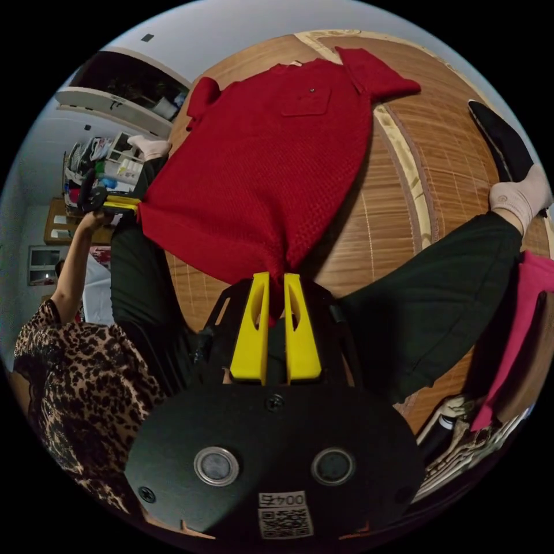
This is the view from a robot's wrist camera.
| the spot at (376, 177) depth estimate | 8.8 inches |
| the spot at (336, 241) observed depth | 10.4 inches |
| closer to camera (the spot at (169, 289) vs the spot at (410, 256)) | the spot at (410, 256) |
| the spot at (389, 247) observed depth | 9.0 inches |
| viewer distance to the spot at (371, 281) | 9.7 inches |
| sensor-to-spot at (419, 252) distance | 7.9 inches |
